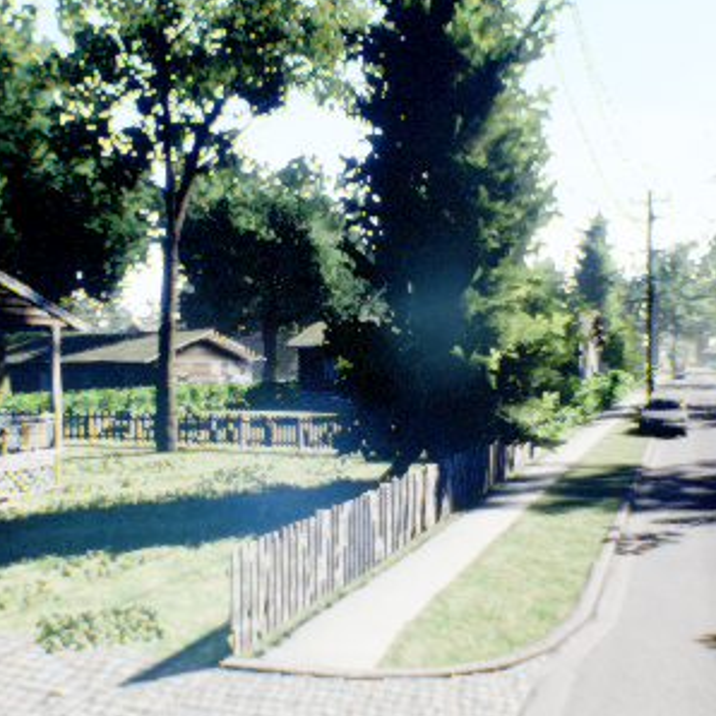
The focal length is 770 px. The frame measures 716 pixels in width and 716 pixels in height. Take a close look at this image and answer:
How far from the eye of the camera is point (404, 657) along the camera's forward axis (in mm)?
8496

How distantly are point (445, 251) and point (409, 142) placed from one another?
319cm

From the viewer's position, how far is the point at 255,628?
9.11 m

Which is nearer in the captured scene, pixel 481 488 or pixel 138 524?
pixel 138 524

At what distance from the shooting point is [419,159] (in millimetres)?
20113

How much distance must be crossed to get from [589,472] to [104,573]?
574 inches

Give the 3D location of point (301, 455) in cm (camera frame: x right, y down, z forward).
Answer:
(-203, 360, 2798)

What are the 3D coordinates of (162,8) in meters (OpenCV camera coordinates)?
(-5.87, -10.49, 23.79)

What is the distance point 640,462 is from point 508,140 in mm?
11478

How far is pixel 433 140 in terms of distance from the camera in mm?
19779

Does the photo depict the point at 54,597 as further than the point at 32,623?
Yes

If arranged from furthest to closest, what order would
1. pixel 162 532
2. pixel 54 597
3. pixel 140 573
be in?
pixel 162 532 > pixel 140 573 > pixel 54 597

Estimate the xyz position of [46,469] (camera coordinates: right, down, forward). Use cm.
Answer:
(-842, 308, 2094)

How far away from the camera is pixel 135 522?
54.3 ft

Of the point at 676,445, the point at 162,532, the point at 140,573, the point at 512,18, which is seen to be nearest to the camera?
the point at 140,573

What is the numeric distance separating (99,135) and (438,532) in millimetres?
17806

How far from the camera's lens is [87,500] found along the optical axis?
18.9 metres

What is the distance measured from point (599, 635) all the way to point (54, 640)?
21.9 feet

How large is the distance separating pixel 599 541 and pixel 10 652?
970cm

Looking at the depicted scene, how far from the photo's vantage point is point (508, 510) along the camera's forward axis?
55.0ft

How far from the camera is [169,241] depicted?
29437 mm

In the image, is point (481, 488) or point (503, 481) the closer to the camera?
point (481, 488)

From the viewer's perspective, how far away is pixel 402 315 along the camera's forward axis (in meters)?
20.6
